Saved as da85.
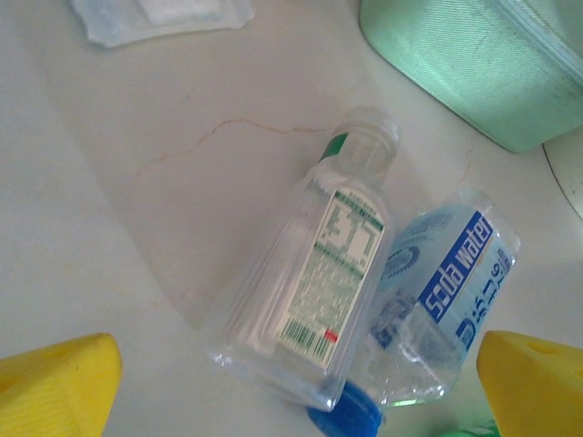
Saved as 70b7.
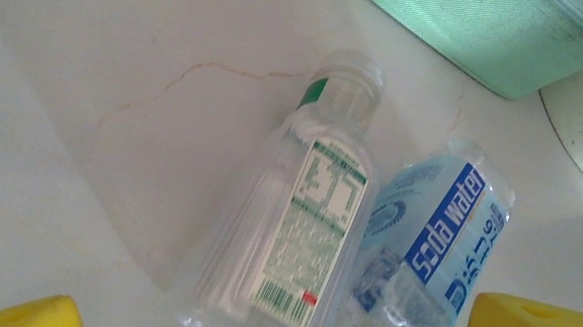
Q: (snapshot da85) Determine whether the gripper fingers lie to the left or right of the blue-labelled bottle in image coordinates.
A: Left
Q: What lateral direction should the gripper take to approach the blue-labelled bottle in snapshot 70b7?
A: Right
